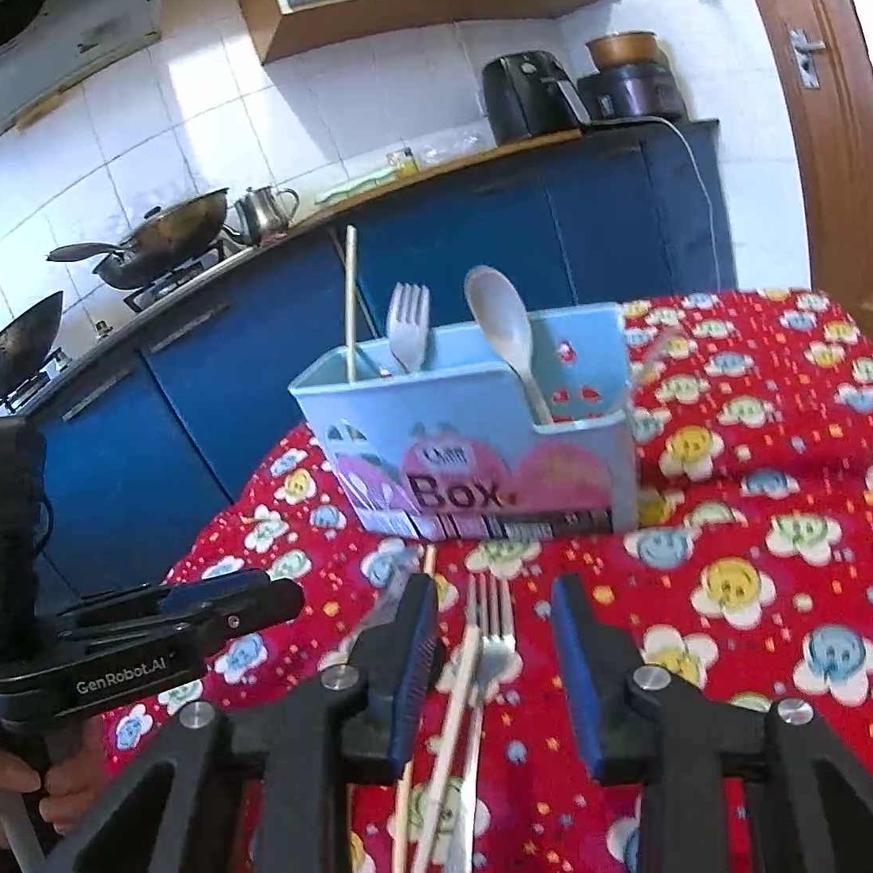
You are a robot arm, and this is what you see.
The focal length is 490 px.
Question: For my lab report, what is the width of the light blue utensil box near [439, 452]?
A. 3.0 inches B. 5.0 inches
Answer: B. 5.0 inches

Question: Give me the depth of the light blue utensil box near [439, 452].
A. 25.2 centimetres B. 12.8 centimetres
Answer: A. 25.2 centimetres

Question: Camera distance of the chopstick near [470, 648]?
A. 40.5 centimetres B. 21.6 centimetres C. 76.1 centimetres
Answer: B. 21.6 centimetres

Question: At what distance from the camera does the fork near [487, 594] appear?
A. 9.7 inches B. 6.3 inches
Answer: A. 9.7 inches

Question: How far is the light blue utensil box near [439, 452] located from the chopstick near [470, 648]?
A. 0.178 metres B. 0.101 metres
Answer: B. 0.101 metres

